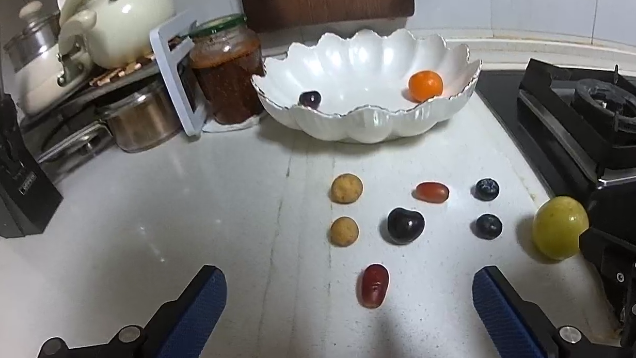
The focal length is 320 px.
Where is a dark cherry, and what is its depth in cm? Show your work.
Position in the image: (404, 226)
Edge pixels: (385, 221), (422, 233)
Apparent size = √((422 - 385)² + (233 - 221)²) = 39 px
Real size ≈ 2.9 cm
Depth = focal length × real size / apparent size = 320 × 2.9 / 39 = 23.8 cm
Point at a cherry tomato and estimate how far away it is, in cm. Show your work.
Position in the image: (431, 191)
Edge pixels: (414, 189), (449, 195)
Apparent size = √((449 - 414)² + (195 - 189)²) = 36 px
Real size ≈ 3.2 cm
Depth = focal length × real size / apparent size = 320 × 3.2 / 36 = 28.4 cm
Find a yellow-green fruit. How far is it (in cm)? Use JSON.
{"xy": [559, 227], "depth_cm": 19.1}
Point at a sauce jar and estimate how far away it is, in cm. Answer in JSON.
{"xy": [227, 68], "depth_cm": 36.8}
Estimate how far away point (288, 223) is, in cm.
27.7
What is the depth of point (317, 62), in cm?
46.6
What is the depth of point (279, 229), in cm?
27.3
